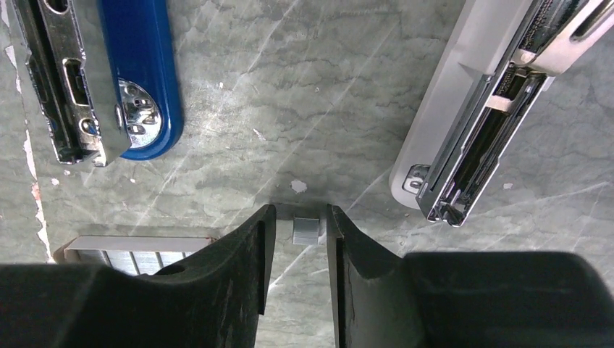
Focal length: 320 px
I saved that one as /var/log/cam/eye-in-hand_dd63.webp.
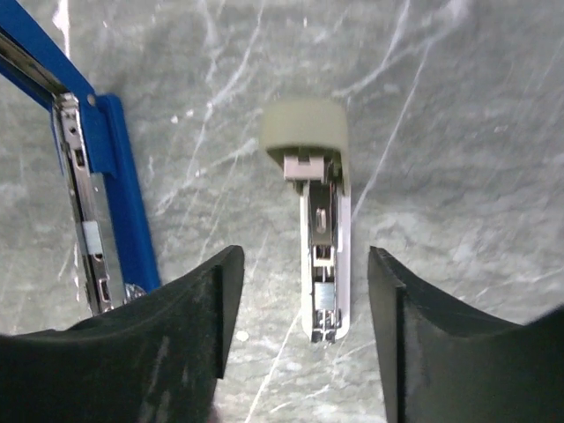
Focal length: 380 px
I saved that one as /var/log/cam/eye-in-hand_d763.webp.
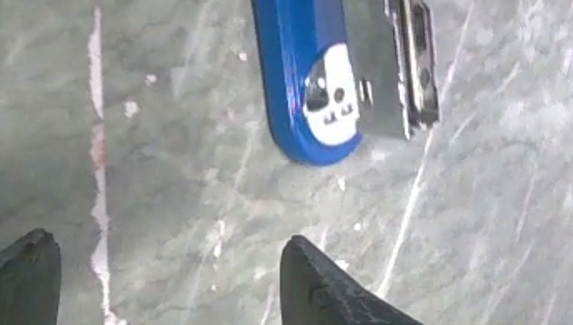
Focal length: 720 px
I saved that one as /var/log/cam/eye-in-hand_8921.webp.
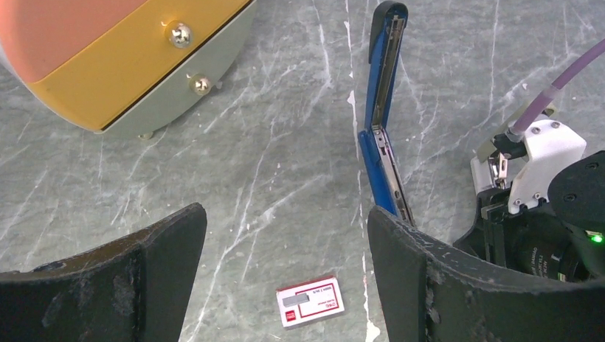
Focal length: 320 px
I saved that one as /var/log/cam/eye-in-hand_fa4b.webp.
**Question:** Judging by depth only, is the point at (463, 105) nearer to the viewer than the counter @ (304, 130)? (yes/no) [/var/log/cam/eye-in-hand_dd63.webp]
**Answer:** Yes.

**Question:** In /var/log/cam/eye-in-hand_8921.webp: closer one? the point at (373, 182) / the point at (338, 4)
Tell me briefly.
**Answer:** The point at (338, 4) is nearer the lens.

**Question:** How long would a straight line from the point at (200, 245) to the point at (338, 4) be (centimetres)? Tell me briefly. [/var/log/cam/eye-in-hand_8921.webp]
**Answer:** About 7.4 centimeters, straight-line.

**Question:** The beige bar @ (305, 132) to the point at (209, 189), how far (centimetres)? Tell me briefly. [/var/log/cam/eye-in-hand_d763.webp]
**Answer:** It's about 14.2 centimeters.

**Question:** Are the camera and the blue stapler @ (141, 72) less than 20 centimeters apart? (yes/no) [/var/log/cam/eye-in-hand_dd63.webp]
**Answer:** Yes.

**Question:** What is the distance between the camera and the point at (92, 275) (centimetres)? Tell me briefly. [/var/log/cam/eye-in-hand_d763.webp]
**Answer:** 23.5 centimeters, roughly.

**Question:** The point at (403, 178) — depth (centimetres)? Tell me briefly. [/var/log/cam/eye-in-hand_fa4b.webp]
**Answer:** Maybe 41.0 centimeters.

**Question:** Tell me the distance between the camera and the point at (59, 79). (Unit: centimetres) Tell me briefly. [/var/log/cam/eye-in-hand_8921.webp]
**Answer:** 15.7 centimeters, roughly.

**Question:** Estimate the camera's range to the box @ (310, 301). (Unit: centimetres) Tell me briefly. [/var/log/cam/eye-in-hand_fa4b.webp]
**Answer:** Somewhere near 34.2 centimeters.

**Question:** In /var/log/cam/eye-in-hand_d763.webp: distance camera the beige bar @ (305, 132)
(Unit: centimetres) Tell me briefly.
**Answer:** Close to 11.4 centimeters.

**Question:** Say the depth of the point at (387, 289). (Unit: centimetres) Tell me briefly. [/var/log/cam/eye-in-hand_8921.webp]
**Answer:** It's roughly 25.7 centimeters from the lens.

